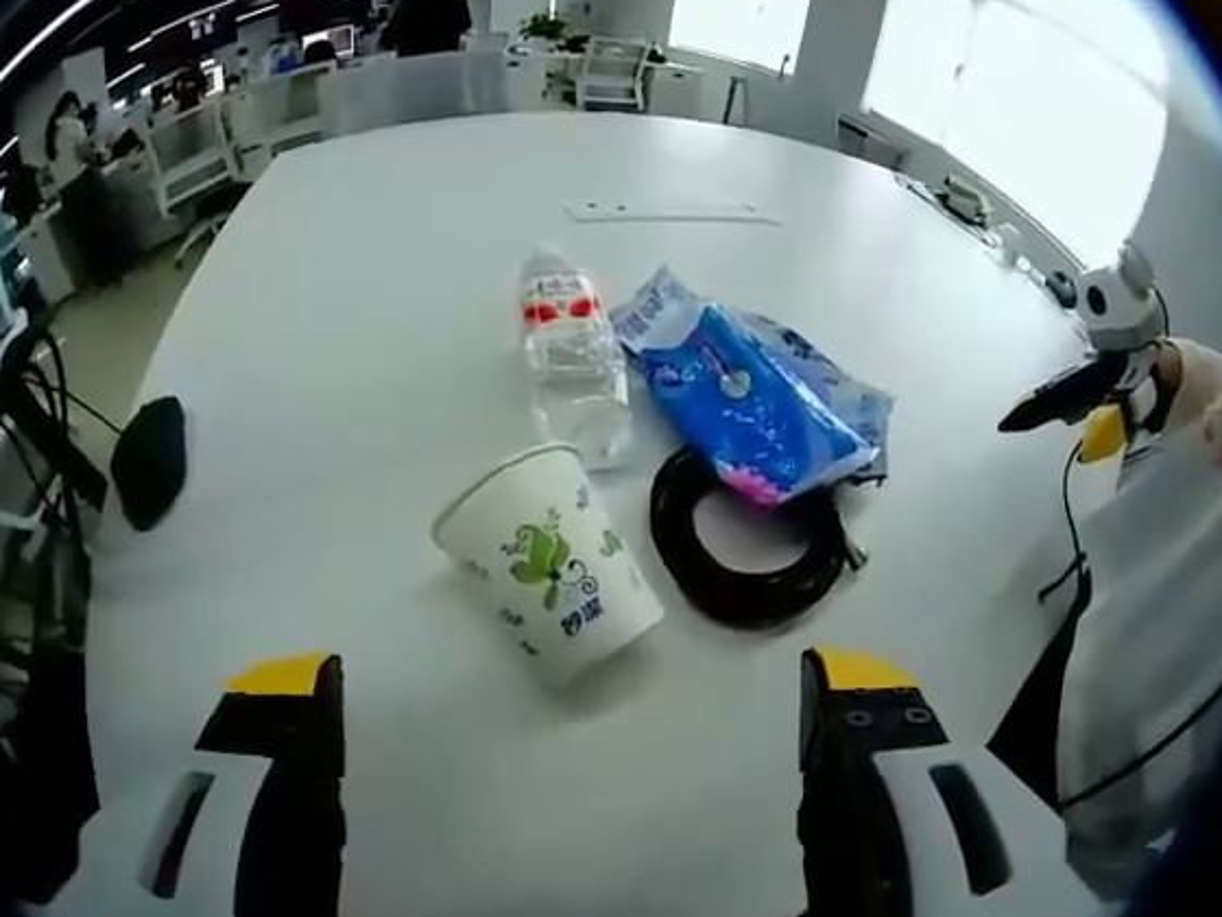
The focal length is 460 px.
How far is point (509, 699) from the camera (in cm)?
18.0
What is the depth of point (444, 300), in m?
0.340
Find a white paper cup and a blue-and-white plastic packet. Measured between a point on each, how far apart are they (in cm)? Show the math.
White paper cup: pixel (531, 536), depth ≈ 16.1 cm
Blue-and-white plastic packet: pixel (740, 407), depth ≈ 24.6 cm
Gap in the image plane ≈ 12.2 cm
Depth gap = 24.6 - 16.1 = 8.5 cm
Total distance = sqrt(gap in the image plane^2 + depth gap^2) = sqrt(12.2^2 + 8.5^2) = 14.9 cm
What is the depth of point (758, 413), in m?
0.241
